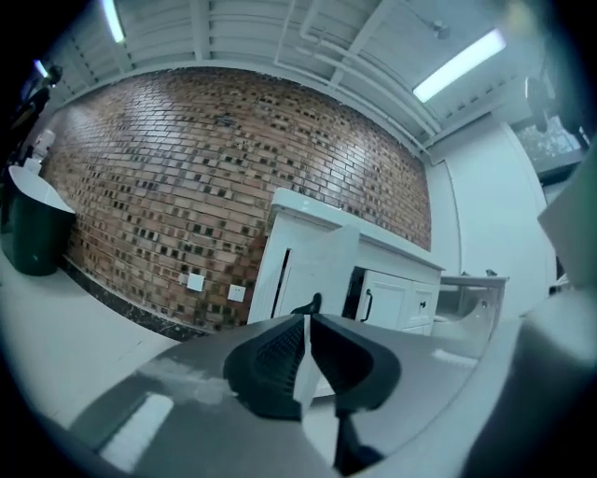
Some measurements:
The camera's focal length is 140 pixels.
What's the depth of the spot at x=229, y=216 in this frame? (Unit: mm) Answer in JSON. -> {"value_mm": 748}
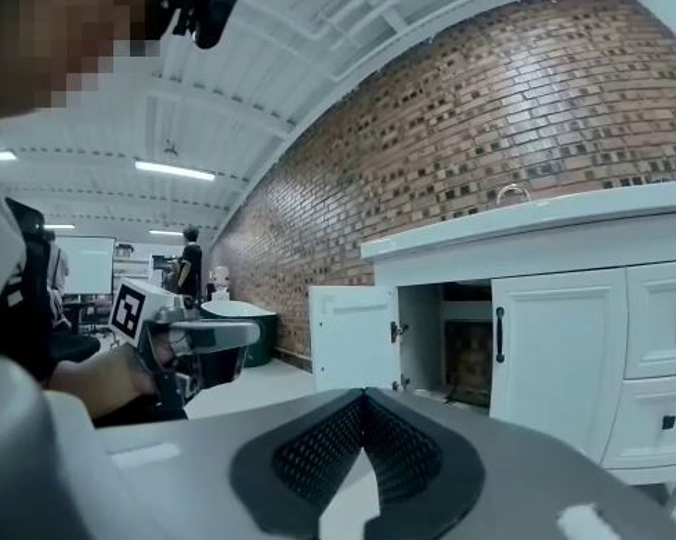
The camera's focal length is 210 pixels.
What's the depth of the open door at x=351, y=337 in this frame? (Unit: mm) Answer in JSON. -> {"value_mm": 473}
